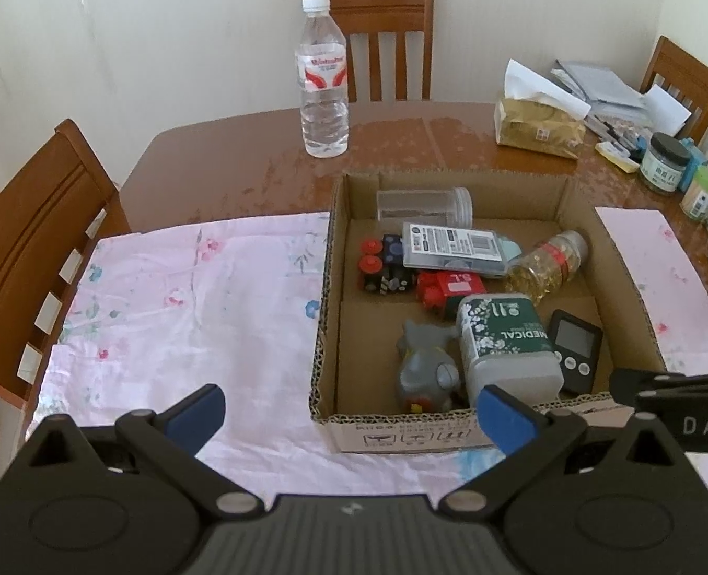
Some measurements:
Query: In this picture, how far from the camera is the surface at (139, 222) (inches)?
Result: approx. 18.1in
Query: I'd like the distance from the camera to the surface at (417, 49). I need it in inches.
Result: approx. 41.2in
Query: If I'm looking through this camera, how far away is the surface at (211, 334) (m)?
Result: approx. 0.337m
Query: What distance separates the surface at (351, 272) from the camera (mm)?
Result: approx. 359mm
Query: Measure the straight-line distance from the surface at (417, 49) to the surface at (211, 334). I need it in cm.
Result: approx. 111.2cm
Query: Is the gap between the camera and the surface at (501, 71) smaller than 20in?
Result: no
